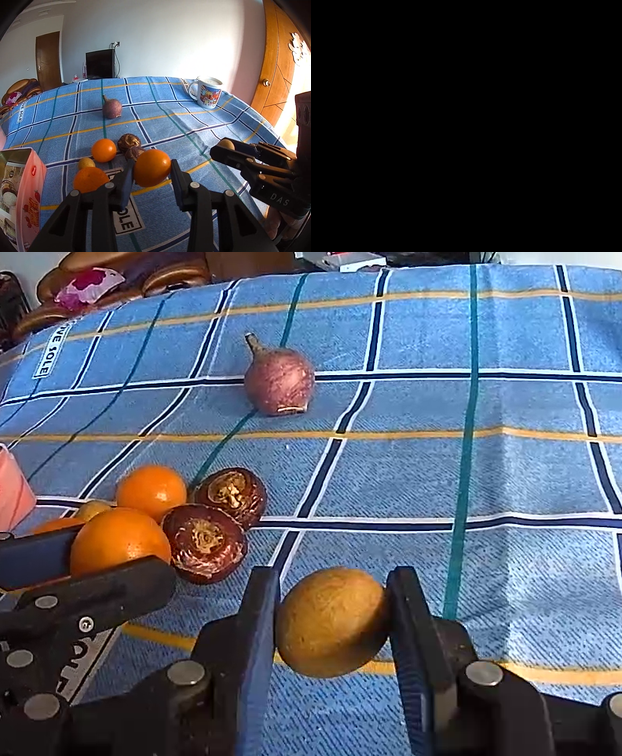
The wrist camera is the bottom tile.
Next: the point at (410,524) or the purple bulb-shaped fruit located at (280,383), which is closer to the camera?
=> point at (410,524)
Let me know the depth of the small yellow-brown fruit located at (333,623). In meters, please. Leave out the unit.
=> 0.105
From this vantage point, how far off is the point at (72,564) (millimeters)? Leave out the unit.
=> 163
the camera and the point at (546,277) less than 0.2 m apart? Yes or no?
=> no
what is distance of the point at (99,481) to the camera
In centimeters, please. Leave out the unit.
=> 30.5
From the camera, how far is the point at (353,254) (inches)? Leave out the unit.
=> 86.0
